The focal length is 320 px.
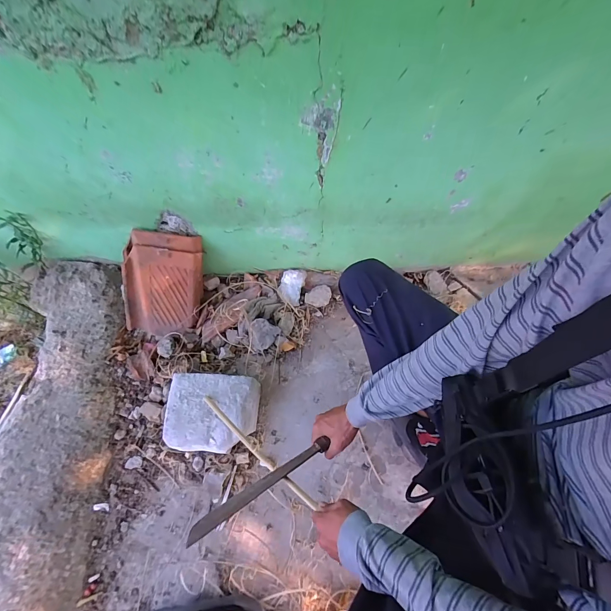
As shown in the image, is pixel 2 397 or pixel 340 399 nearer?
pixel 340 399

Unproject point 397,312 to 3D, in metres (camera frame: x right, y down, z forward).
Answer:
(0.179, 0.016, 0.611)

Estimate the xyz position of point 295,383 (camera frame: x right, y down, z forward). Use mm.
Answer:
(-29, 237, 949)

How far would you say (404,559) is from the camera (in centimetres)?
38.0

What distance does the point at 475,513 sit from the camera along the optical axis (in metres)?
0.340

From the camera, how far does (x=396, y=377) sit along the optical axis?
553 millimetres

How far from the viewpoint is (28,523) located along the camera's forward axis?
2.479 feet

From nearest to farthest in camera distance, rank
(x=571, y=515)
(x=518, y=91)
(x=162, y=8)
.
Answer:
1. (x=571, y=515)
2. (x=162, y=8)
3. (x=518, y=91)

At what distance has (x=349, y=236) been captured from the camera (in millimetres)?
916

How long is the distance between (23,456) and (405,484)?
994mm

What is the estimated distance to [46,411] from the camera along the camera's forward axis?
34.94 inches

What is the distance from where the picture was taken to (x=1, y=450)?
0.861m

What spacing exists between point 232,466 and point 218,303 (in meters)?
0.498

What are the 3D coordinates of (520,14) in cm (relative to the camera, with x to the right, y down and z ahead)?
(31.1, -41.6, 47.5)

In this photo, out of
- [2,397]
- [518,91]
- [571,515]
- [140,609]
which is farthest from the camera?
[2,397]

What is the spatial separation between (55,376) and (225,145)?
2.662 feet

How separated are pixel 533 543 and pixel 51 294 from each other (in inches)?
49.41

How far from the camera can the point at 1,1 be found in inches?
19.78

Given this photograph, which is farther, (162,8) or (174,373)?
(174,373)

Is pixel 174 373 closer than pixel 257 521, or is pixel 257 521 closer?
pixel 257 521

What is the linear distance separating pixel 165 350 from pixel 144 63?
714 mm

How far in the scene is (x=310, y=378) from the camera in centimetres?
95.1

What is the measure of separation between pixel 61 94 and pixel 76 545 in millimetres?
993
